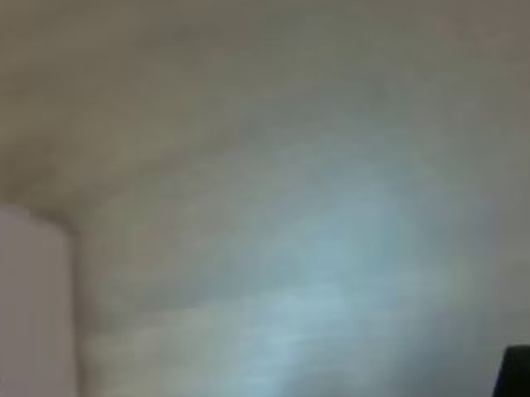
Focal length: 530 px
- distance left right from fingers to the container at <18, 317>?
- 121 millimeters left, roughly.
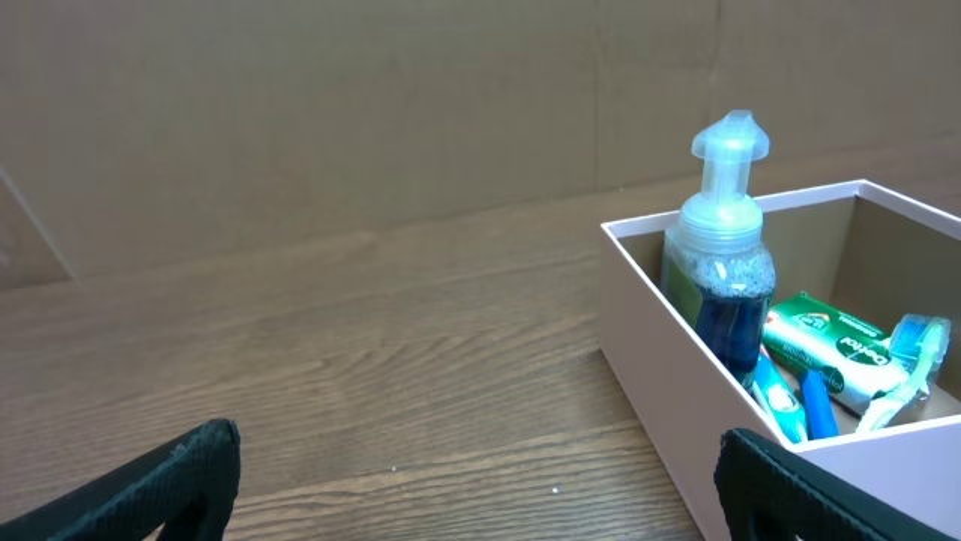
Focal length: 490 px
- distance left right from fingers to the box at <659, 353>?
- 90 millimeters right, roughly.
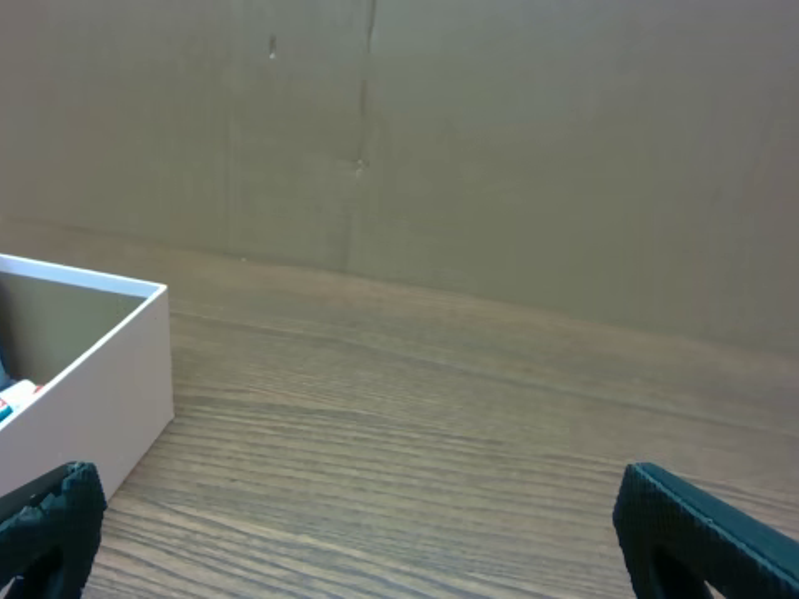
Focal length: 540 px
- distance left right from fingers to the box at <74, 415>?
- 135 millimeters left, roughly.
